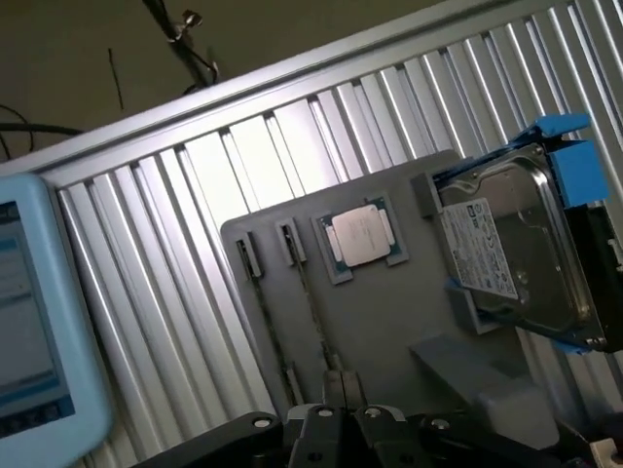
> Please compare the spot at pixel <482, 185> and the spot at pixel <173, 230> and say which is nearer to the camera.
The spot at pixel <482, 185>
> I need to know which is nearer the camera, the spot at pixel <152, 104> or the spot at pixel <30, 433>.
The spot at pixel <30, 433>
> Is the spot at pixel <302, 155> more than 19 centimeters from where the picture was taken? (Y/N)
Y
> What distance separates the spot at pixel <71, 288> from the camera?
Around 28.4 centimeters
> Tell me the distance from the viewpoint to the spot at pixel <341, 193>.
Around 31.6 centimeters
